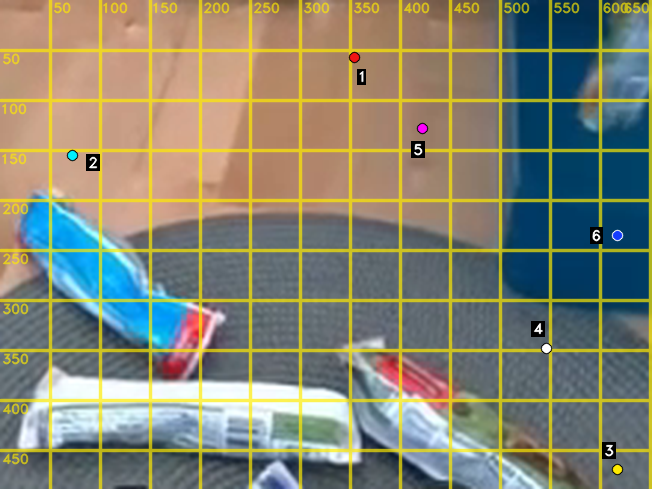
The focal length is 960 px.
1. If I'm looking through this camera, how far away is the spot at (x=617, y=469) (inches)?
~15.5 inches
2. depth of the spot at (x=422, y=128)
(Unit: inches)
~21.1 inches
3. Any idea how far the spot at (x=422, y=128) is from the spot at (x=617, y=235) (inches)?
~5.9 inches
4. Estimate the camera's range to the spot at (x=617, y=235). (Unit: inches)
~16.3 inches
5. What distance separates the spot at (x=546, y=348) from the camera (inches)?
~17.1 inches
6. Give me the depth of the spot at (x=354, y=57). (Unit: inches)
~22.7 inches
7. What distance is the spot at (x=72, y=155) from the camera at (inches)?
~20.2 inches
